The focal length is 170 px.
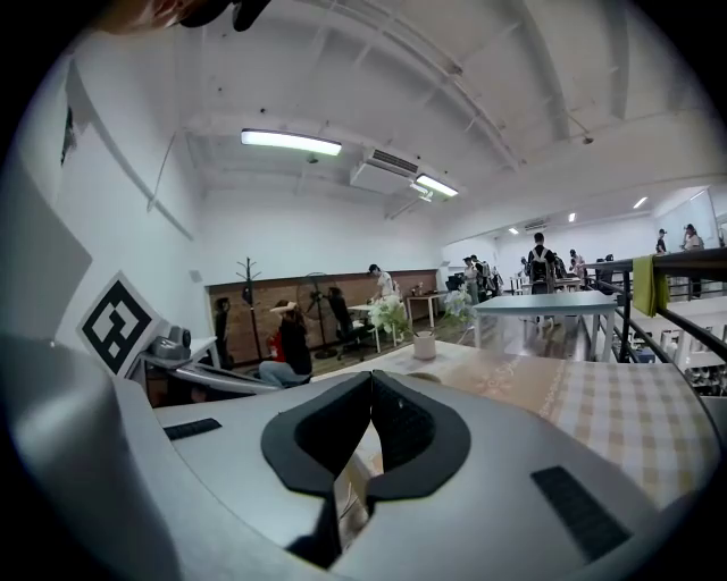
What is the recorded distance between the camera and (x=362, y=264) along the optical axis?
3.534 m

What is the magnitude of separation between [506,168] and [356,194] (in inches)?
137.45

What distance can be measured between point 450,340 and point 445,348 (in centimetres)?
232.5

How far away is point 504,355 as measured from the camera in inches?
19.55

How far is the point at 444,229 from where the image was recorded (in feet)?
14.899

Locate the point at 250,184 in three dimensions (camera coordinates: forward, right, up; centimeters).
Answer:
(242.2, -218.0, 187.8)

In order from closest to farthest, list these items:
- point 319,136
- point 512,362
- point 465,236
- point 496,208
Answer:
1. point 512,362
2. point 319,136
3. point 496,208
4. point 465,236

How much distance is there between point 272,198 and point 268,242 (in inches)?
34.06

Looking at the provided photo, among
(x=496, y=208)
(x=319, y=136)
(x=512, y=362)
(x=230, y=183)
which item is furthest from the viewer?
(x=496, y=208)

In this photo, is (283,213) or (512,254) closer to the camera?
(283,213)

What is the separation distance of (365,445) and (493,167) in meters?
4.721

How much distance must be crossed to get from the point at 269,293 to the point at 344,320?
1.434 metres

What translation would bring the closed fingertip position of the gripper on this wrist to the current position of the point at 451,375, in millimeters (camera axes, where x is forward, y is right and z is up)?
(361, 251, -212)

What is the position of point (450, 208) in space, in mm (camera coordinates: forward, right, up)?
(4253, 2163, 2230)

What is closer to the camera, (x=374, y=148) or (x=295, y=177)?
(x=374, y=148)

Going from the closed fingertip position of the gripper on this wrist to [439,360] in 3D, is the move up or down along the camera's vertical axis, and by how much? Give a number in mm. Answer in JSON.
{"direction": "down", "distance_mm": 212}

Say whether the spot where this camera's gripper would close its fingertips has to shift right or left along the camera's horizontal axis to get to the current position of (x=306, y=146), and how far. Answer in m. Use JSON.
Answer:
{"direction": "left", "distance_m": 0.791}

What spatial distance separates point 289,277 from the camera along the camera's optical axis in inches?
111.30

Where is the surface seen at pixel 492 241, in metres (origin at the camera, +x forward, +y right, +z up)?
(4.789, 3.889, 1.544)

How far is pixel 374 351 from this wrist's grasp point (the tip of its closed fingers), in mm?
2795

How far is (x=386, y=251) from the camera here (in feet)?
12.634

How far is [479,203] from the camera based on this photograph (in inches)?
140.41

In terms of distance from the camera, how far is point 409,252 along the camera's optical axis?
4.184 metres

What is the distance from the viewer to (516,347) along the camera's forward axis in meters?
1.850

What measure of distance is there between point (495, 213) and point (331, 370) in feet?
15.152

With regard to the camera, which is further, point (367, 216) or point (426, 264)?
point (426, 264)

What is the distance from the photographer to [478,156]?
2.552 meters
